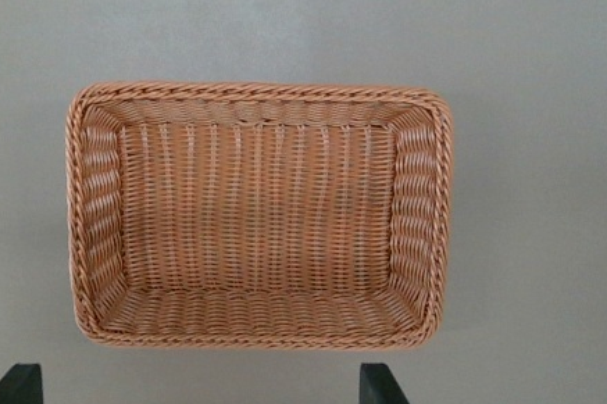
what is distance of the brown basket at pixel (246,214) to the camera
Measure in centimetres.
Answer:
54.4
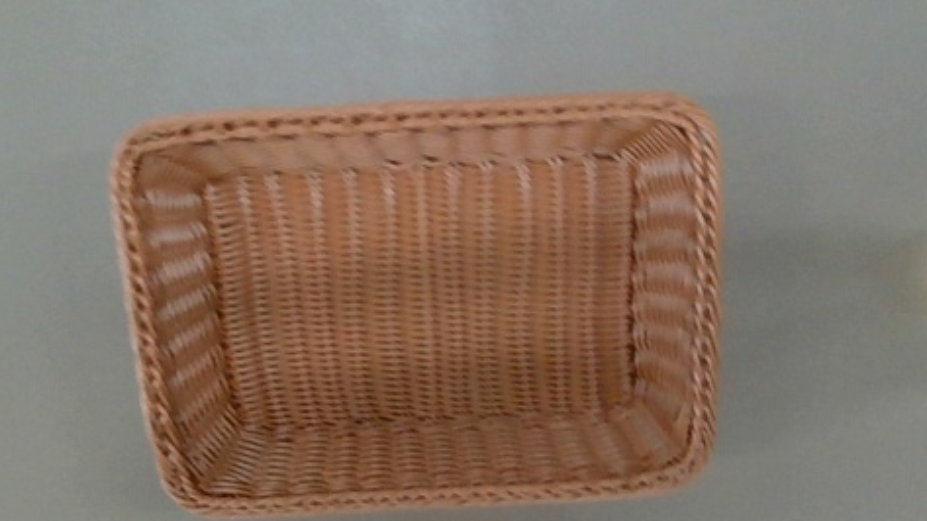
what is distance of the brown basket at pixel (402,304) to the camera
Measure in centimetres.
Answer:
50.1
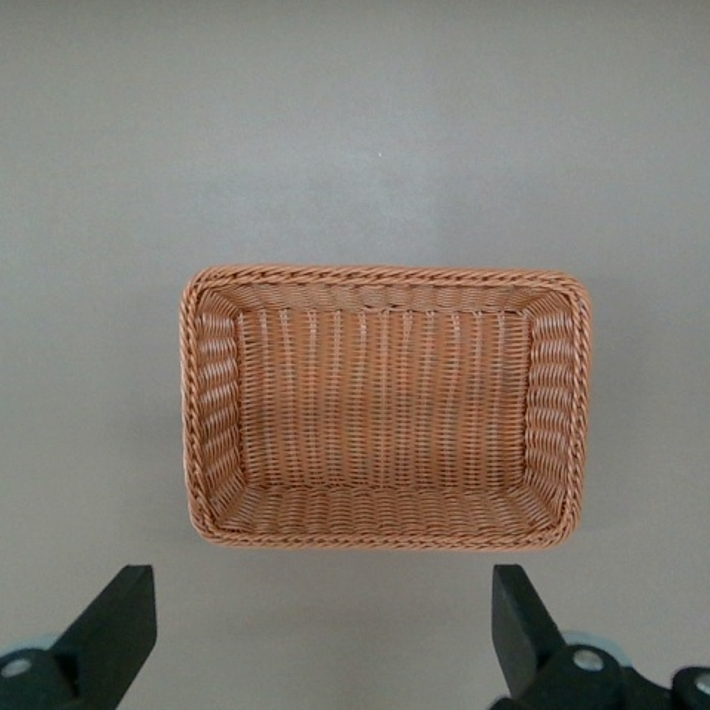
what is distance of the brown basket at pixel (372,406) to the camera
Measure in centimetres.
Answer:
54.4
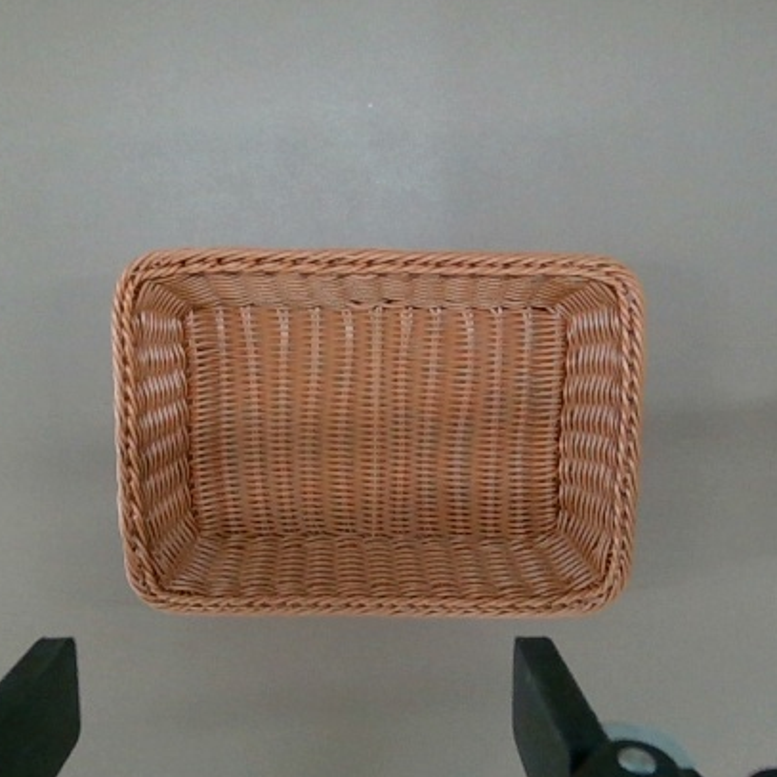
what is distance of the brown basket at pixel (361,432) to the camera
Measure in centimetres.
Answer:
54.4
